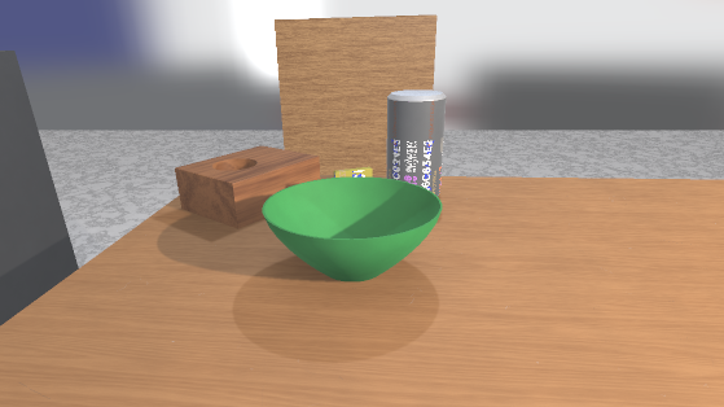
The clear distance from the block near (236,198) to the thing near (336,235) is 8 centimetres.
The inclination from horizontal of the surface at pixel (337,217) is 49 degrees.
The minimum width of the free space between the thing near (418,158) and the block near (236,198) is 8 centimetres.
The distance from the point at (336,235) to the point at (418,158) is 15 centimetres.
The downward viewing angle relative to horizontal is 20 degrees.
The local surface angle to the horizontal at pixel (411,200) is 62 degrees.
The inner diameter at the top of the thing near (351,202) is 14 centimetres.
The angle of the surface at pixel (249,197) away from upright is 0 degrees.
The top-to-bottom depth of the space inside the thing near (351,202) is 5 centimetres.
